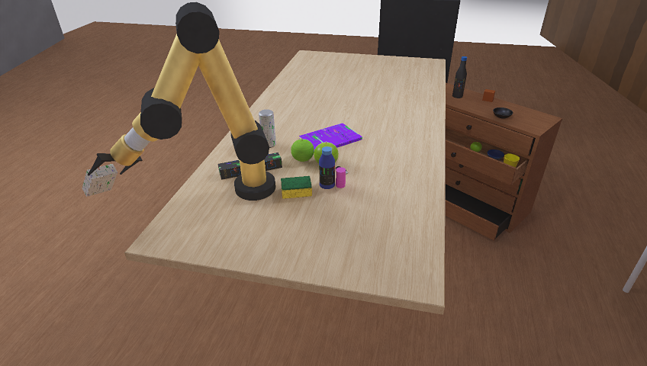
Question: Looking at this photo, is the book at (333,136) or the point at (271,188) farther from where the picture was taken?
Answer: It would be the book at (333,136).

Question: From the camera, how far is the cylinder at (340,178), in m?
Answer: Roughly 1.36 m.

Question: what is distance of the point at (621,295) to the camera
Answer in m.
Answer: That's 2.10 m.

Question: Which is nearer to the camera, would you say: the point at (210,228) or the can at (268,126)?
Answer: Looks like the point at (210,228).

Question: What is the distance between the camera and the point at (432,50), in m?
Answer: Around 2.78 m.

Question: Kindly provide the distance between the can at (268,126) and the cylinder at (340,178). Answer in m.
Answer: It comes to 0.36 m.

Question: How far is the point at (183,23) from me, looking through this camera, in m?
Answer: Estimated at 1.00 m.

